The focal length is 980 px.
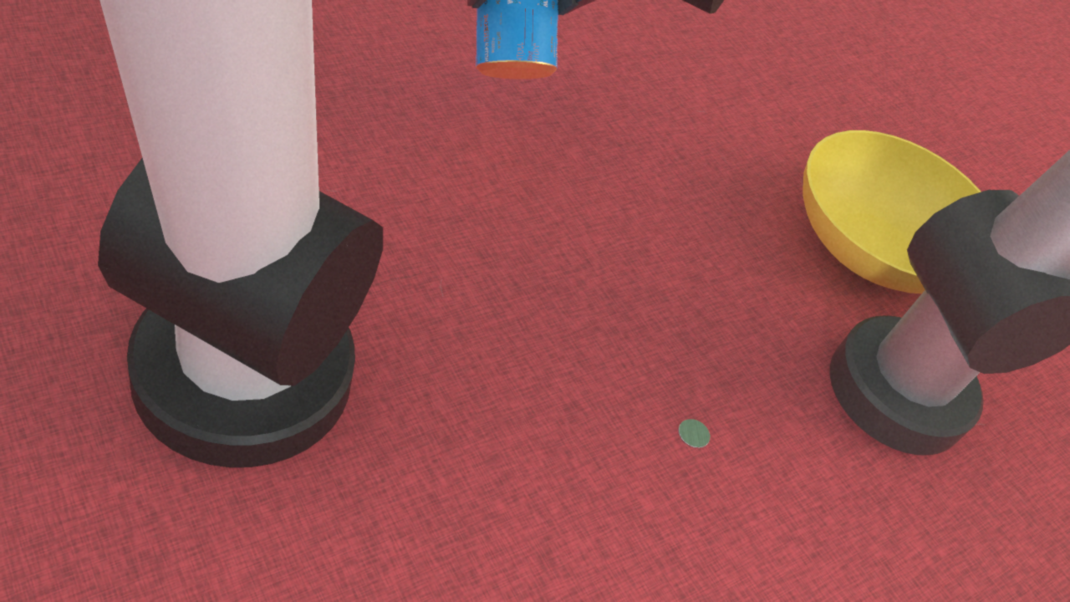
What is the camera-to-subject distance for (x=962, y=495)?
2.432 feet

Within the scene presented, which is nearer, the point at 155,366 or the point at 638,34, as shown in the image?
the point at 155,366

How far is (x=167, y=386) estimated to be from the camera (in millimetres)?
599

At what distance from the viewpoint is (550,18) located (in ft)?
2.56

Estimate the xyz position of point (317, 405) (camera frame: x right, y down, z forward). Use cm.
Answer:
(-13.7, 6.5, 61.6)

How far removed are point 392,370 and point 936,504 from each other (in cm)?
41.4

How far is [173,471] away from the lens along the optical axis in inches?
23.73

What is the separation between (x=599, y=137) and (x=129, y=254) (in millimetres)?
493

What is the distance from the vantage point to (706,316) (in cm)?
79.7

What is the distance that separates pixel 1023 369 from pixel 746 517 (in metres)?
0.33

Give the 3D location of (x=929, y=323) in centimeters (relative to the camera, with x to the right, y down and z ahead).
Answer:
(28.3, 1.6, 70.4)

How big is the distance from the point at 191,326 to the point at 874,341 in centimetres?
51.4

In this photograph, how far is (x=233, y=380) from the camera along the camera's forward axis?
0.59 m

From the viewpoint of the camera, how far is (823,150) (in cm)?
90.3

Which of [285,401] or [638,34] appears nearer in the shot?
[285,401]

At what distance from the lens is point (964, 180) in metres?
0.91

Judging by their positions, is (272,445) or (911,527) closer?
(272,445)
